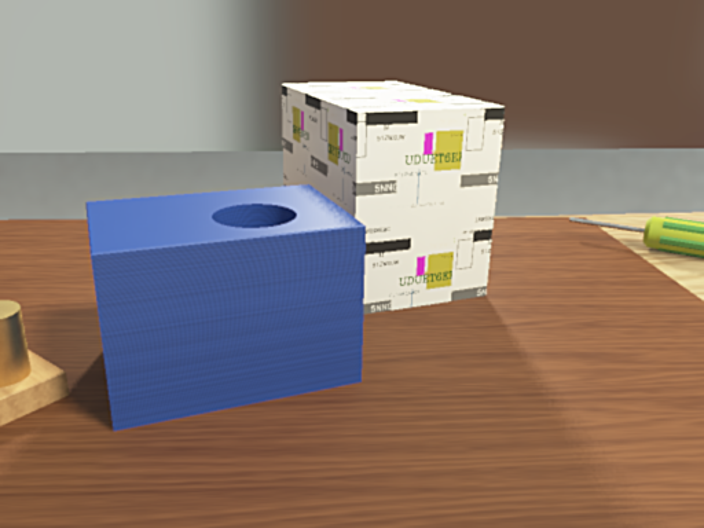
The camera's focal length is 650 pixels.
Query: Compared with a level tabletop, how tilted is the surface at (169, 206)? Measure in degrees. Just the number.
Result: 0
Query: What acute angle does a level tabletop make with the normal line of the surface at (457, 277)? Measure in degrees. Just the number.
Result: 0
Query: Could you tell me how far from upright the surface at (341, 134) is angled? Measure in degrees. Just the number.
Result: 0
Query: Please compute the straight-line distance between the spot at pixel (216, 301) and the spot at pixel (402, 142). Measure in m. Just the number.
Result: 0.12
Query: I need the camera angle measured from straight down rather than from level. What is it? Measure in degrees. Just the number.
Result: 69
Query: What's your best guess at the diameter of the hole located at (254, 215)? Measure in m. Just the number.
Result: 0.03
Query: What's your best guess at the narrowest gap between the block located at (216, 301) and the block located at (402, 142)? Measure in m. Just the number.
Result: 0.02
